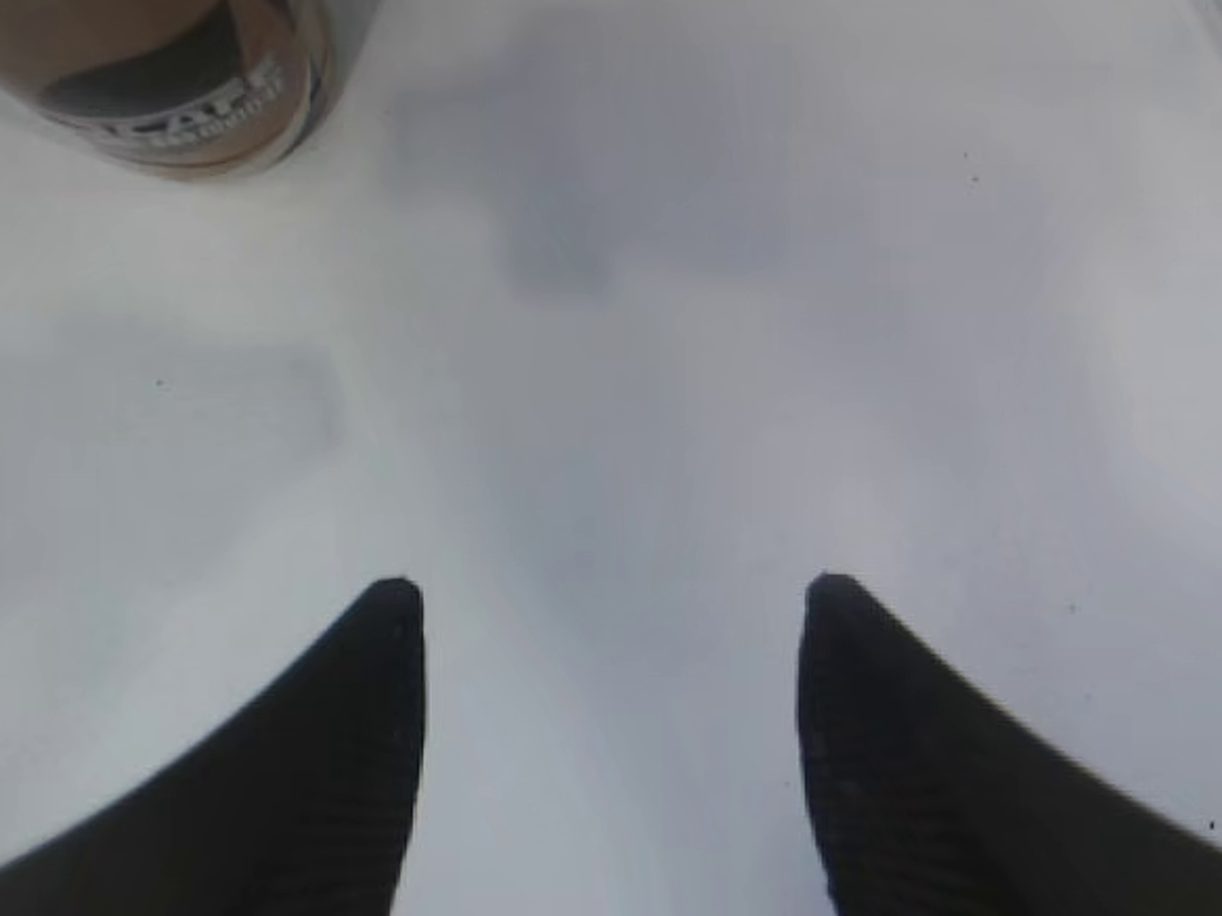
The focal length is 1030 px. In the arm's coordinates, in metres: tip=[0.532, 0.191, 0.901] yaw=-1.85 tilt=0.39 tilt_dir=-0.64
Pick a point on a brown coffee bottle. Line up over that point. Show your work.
Brown coffee bottle: at (156, 38)
Where the gripper would land: (531, 510)
Error right in the image ≈ -0.061 m
Error up in the image ≈ 0.079 m
Image right, in the arm's axes = (cos(yaw), sin(yaw)) = (cos(-1.85), sin(-1.85)) = (-0.276, -0.961)
Image up, in the arm's axes = (-sin(yaw), cos(yaw)) = (0.961, -0.276)
Move = error right · image right + error up · image up = -0.061 · (-0.276, -0.961) + 0.079 · (0.961, -0.276) = (0.093, 0.037) m
Goal = tip + move = (0.532, 0.191) + (0.093, 0.037) = (0.625, 0.228) m
Length of the move = √(0.093² + 0.037²) = 0.100 m
Already lined up (within 0.02 m)? 0.100 ≥ 0.02, so no
